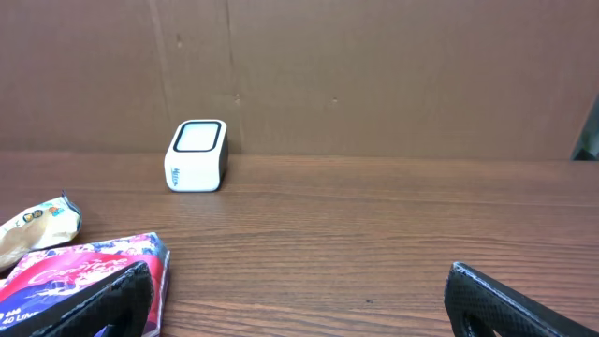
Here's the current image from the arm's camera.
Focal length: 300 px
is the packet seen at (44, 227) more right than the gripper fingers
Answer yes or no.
no
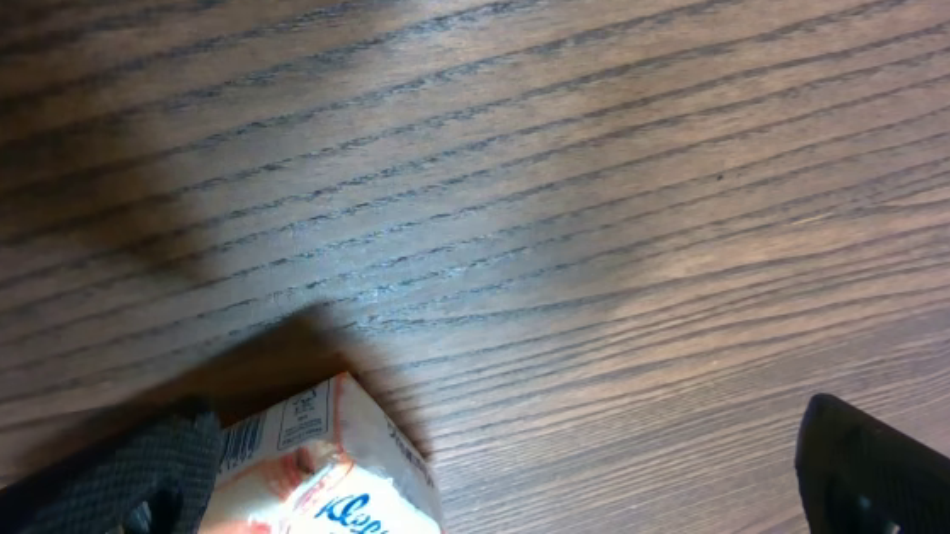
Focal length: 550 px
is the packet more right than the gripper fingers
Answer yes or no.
no
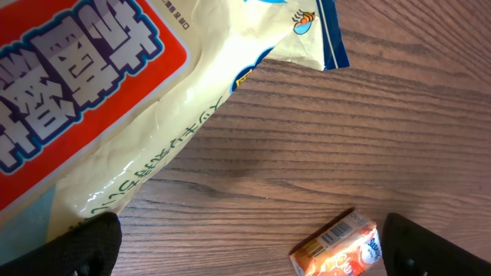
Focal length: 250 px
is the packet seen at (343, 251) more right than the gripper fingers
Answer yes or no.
yes
